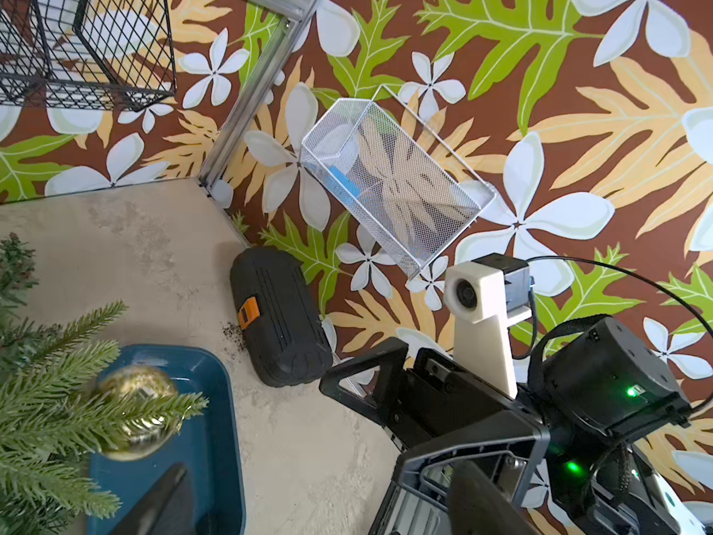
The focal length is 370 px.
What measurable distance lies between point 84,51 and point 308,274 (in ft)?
1.708

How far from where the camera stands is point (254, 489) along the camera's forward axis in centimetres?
50.7

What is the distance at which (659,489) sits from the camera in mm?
315

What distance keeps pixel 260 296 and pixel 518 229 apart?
17.14 inches

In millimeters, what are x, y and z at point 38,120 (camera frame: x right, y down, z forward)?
(-423, -183, 456)

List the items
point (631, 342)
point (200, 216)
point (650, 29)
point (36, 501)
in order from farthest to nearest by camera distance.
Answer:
point (200, 216), point (650, 29), point (631, 342), point (36, 501)

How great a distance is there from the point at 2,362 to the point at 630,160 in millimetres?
674

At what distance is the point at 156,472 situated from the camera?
1.419 ft

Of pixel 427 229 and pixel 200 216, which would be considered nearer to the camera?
pixel 427 229

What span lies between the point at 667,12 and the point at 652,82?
7.0cm

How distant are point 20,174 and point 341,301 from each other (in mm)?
579

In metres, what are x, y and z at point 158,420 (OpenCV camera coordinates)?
(-0.107, 0.077, 0.187)

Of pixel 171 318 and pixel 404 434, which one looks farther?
pixel 171 318

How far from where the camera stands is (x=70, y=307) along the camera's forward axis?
469mm

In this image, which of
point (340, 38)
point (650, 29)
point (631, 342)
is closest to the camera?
point (631, 342)

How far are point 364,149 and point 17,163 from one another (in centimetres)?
53.2

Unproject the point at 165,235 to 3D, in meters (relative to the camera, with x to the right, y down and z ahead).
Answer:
(-0.354, -0.056, 0.649)

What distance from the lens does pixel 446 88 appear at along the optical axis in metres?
0.601

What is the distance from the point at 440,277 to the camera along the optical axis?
0.688 m

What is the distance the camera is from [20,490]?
0.162 meters

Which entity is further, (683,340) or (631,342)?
(683,340)

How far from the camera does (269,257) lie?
703mm

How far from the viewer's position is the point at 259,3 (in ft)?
1.833
